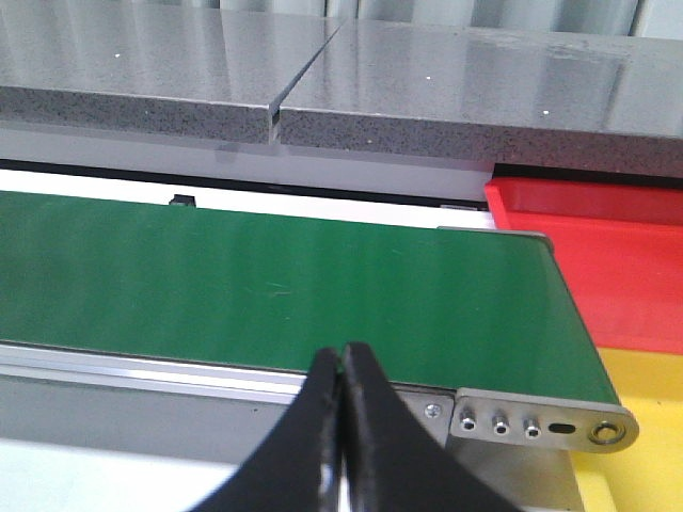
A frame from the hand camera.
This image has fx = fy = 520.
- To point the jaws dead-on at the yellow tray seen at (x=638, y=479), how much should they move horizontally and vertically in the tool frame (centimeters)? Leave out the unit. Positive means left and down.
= -15.6, 14.5
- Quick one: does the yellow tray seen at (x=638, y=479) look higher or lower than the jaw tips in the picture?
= lower
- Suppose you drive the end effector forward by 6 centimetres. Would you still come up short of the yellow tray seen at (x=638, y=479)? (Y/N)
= Y
